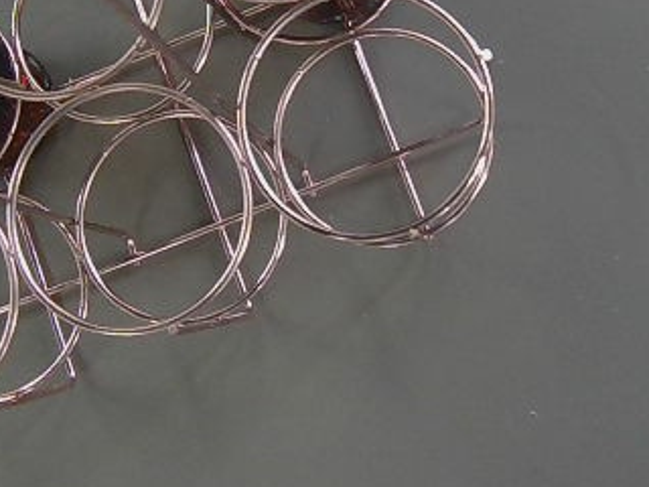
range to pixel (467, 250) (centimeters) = 42
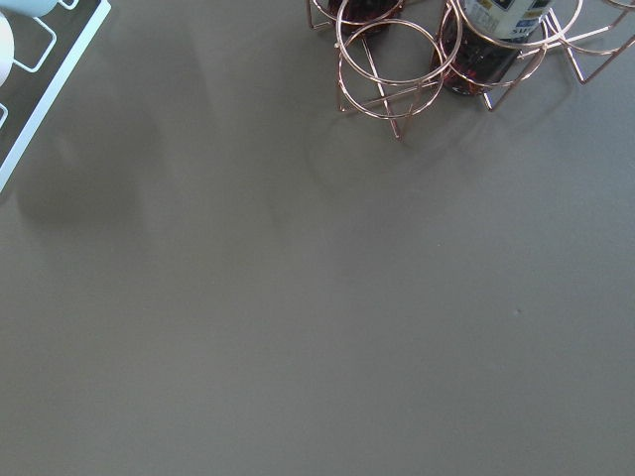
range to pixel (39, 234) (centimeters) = 44
